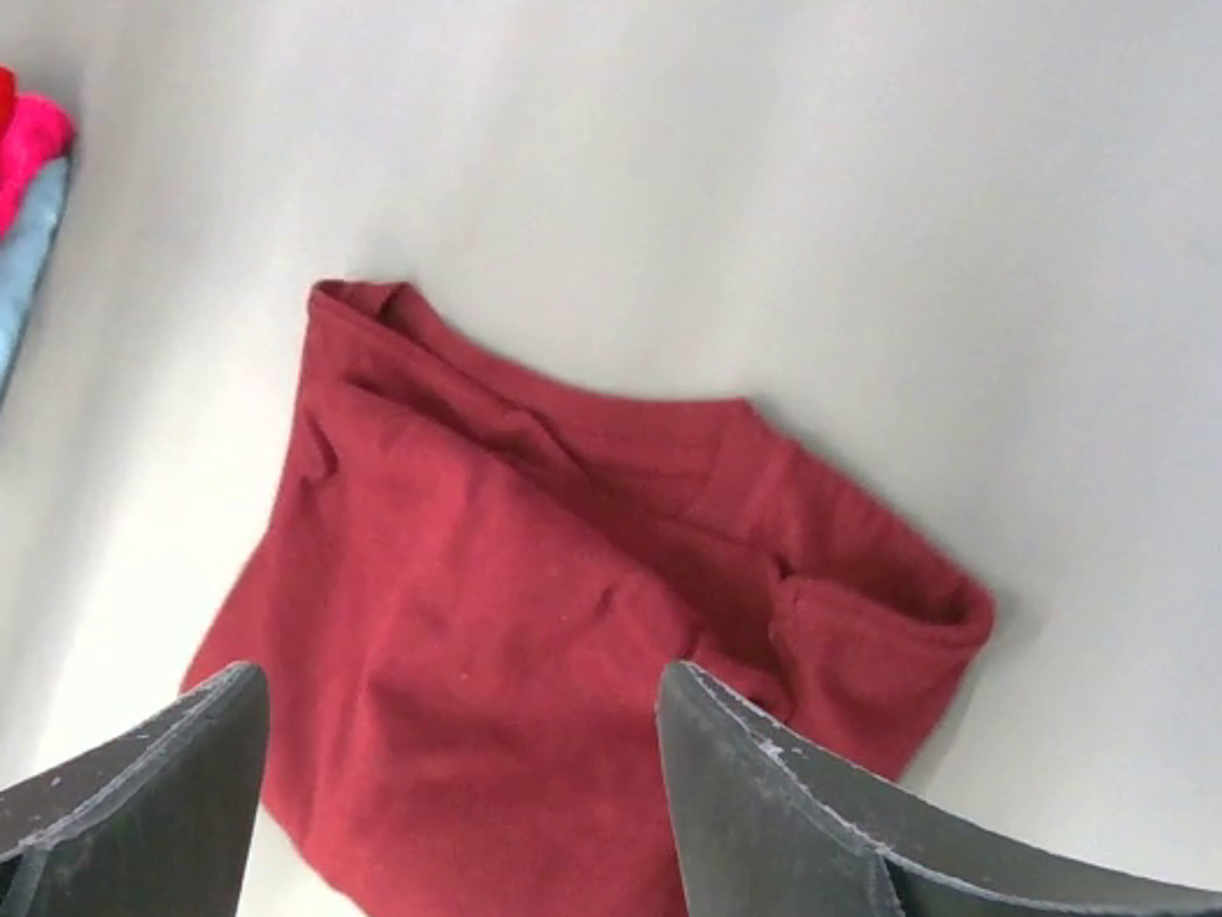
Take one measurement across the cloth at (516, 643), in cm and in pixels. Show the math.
True size ≈ 20.3 cm
Endpoints: (328, 879), (709, 403)
Size in the image = sqrt((709 - 328)^2 + (879 - 403)^2) = 610 px
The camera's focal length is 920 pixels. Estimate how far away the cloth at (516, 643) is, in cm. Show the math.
Distance = focal length * true size / size in the image = 920 * 20.3 / 610 = 30.6 cm
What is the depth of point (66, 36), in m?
0.545
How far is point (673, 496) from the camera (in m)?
0.308
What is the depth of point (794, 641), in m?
0.261
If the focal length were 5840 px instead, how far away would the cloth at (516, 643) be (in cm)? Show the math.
Distance = focal length * true size / size in the image = 5840 * 20.3 / 610 = 194.3 cm
